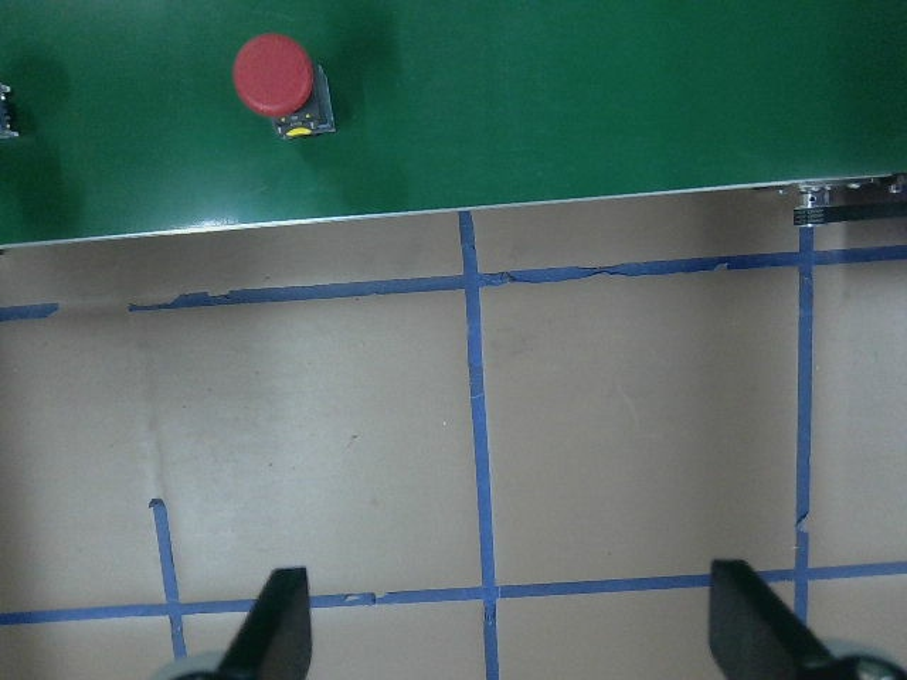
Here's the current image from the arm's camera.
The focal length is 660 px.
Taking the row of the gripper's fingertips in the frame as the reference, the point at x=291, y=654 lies below it.
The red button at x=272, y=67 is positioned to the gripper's left.
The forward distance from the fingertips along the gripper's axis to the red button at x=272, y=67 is 7.4 in.
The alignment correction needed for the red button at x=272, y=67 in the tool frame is 4.1 in left and 6.9 in up.
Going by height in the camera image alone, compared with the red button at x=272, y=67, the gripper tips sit lower.
